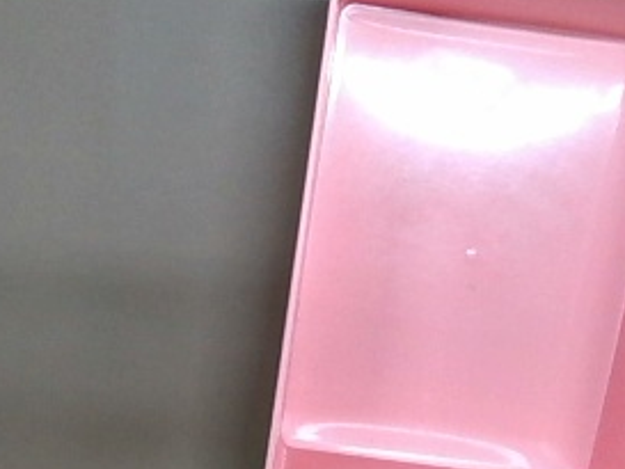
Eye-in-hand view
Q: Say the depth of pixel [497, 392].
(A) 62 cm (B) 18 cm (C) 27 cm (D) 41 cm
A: (A)
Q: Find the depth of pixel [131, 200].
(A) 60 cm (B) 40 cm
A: (A)
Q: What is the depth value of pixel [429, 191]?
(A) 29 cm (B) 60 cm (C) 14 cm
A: (B)
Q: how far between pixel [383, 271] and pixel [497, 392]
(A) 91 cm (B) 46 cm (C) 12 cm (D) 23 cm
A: (C)
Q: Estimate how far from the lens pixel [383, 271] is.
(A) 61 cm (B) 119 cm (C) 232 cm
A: (A)
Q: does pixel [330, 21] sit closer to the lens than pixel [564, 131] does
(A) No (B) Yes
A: (B)
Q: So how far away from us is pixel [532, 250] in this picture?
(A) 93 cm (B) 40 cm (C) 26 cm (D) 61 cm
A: (D)
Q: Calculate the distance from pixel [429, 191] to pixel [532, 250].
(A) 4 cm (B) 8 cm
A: (B)
